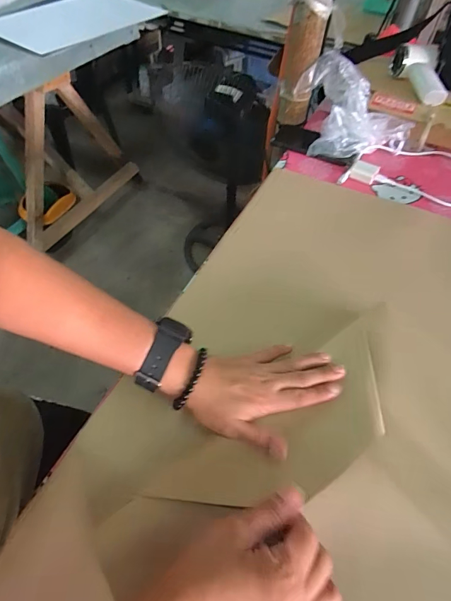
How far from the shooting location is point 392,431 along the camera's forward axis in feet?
1.174

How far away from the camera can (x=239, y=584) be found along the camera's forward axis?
240 mm

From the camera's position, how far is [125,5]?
115.9cm

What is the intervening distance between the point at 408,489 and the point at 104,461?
10.99 inches

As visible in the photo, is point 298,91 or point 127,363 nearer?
point 127,363

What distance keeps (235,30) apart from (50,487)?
1742mm

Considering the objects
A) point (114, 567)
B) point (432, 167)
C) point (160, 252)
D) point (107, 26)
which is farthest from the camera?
point (160, 252)

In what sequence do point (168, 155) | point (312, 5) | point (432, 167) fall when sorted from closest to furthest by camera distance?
point (312, 5) → point (432, 167) → point (168, 155)

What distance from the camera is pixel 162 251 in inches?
65.82

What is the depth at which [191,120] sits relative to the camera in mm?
2008

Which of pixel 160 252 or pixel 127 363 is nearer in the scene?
pixel 127 363

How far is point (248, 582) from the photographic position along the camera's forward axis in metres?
0.240

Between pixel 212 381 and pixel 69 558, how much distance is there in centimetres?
19.0

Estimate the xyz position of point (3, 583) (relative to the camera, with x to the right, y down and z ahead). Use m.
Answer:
(-0.184, 0.230, 0.309)

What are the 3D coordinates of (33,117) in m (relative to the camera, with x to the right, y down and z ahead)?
(-0.674, -0.643, 1.177)

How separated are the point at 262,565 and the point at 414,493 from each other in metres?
0.159

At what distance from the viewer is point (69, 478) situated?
0.359 metres

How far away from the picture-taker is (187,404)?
336mm

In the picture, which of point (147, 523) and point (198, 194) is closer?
point (147, 523)

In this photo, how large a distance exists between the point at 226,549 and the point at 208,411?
0.104 meters

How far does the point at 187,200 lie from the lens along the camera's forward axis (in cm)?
179.4

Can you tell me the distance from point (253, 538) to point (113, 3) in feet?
5.160

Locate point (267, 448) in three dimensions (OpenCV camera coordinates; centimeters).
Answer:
(3.5, 12.7, 33.1)
